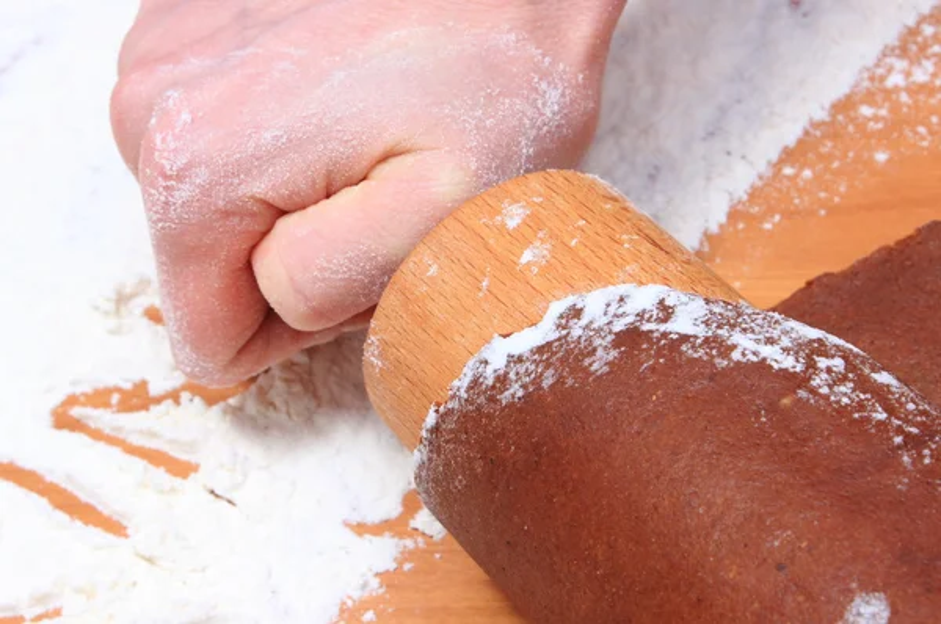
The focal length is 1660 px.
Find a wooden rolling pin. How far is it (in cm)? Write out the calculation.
Pixel: (508, 281)
Opposite edges: (364, 362), (643, 215)
Apparent span = √((643 − 364)² + (362 − 215)²) = 315 px
Real span ≈ 6.2 cm
Distance = focal length × real span / apparent span = 1660 × 6.2 / 315 = 32.7 cm
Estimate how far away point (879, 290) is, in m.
0.370
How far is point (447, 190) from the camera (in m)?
0.345
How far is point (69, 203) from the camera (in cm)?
43.8
